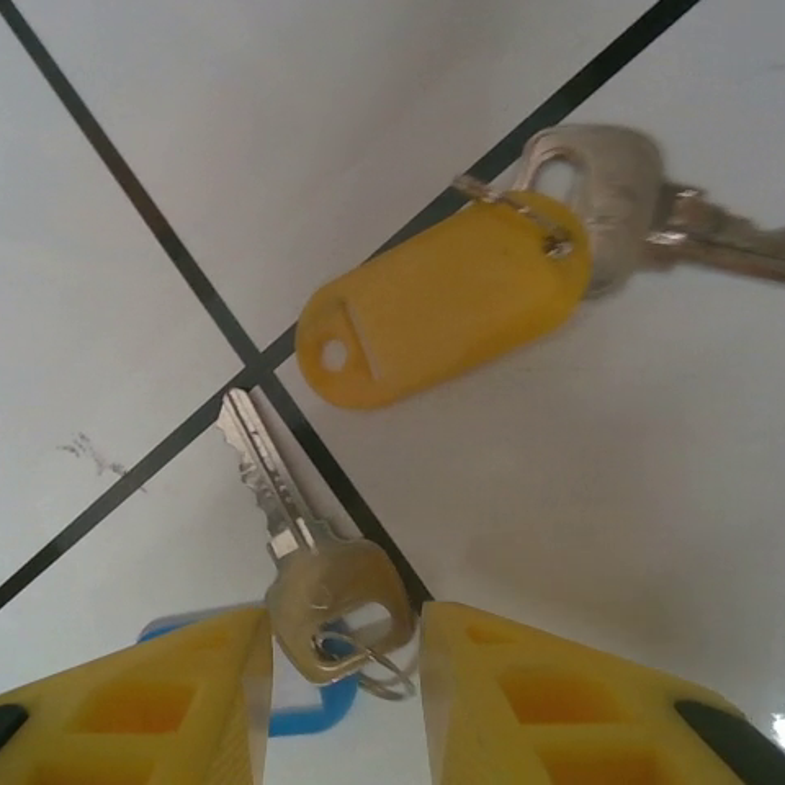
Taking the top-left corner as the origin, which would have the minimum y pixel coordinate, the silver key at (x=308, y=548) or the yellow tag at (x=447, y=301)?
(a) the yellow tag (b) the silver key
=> (a) the yellow tag
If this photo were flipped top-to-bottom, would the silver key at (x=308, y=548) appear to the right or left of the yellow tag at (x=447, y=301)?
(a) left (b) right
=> (a) left
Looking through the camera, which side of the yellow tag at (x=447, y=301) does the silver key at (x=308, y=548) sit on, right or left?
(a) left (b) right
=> (a) left
